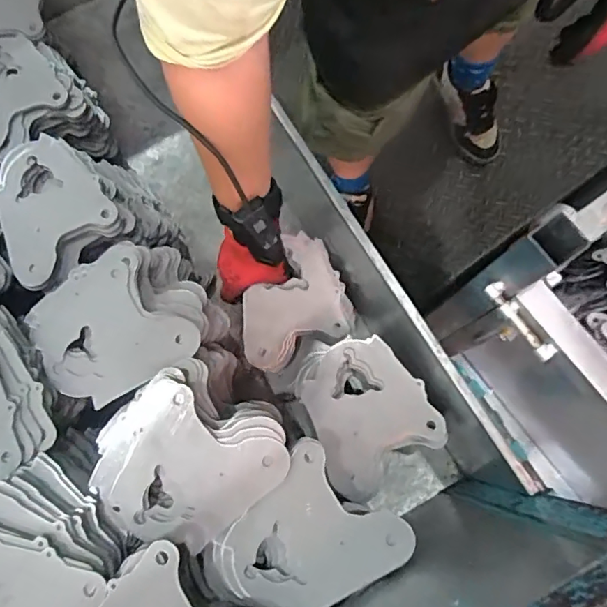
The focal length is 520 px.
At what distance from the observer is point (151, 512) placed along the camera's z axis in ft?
1.540

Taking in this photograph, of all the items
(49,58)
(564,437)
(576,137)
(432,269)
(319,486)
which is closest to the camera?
(319,486)

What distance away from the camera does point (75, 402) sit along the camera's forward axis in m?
0.537

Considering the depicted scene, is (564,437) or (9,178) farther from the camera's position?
(564,437)

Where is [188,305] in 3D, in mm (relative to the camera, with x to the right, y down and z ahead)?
(-128, 3, 559)

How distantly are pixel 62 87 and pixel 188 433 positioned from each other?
1.605 ft

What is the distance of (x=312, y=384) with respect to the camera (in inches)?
22.05

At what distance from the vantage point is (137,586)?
410 millimetres

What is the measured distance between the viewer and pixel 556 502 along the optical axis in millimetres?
429

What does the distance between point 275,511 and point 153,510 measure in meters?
0.117

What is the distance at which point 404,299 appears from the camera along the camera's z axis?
512mm

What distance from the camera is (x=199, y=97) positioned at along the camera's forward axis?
0.428 metres

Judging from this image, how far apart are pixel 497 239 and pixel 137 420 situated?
890 millimetres

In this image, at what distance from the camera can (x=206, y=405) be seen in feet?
1.612

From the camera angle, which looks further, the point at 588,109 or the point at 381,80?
the point at 588,109

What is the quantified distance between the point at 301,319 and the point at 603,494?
21.04 inches

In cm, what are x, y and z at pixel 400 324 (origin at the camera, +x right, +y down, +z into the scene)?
(12.5, 2.9, 68.9)

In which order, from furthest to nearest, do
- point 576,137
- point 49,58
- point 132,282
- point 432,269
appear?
point 576,137, point 432,269, point 49,58, point 132,282

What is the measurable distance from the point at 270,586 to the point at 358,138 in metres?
0.606

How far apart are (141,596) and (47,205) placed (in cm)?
42.7

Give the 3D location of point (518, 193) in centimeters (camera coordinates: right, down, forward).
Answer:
(48.9, -25.0, 124.3)

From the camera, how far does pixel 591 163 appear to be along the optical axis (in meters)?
1.262

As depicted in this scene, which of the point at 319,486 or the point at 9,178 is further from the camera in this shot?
the point at 9,178
